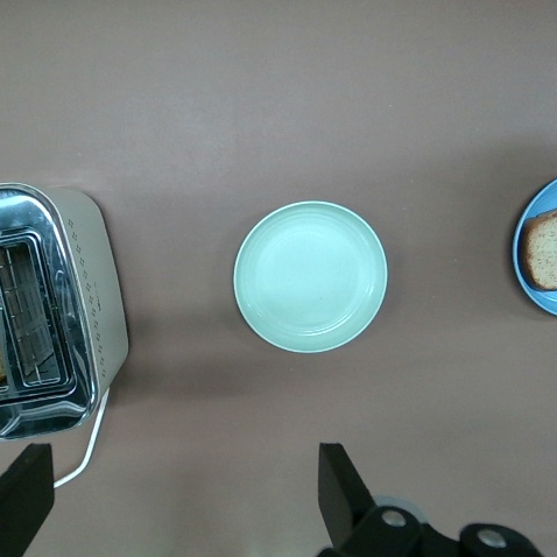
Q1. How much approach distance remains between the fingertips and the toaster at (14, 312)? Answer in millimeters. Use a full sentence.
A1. To be level with the toaster at (14, 312), the gripper must still advance 276 mm.

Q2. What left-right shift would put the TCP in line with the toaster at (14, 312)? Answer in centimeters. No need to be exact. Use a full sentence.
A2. Compared with the fingertips, the toaster at (14, 312) sits off to the side by 19 cm left.

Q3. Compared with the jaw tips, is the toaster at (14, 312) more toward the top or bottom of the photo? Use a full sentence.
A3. The toaster at (14, 312) is closer to the top edge than the jaw tips.

